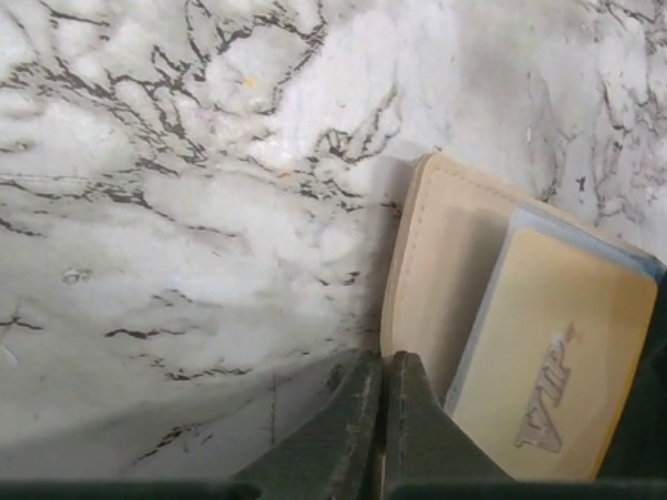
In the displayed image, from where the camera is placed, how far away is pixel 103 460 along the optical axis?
113 millimetres

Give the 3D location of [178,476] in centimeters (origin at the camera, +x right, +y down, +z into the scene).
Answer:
(-2.8, 4.1, 12.2)

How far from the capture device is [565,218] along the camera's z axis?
183 mm

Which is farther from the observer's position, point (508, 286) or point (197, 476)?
point (508, 286)

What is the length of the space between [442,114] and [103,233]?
0.088 m

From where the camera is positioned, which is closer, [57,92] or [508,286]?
[57,92]

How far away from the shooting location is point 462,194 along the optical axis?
15.8 centimetres

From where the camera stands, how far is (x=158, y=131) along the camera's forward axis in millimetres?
114

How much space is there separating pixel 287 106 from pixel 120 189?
0.037 meters

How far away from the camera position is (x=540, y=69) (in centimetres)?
19.3

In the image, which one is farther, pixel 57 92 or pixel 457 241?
pixel 457 241

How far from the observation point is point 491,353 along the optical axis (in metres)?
0.154

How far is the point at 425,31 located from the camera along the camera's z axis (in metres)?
0.157

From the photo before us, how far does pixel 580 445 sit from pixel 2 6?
155 mm

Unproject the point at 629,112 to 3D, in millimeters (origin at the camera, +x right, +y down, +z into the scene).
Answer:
(111, -52, 238)

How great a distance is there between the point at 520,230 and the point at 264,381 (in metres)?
0.069

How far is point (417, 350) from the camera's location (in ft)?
0.502

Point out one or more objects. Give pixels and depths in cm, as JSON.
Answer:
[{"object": "tan card holder", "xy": [442, 259], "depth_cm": 15.6}, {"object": "beige credit card", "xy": [554, 368], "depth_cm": 16.2}]
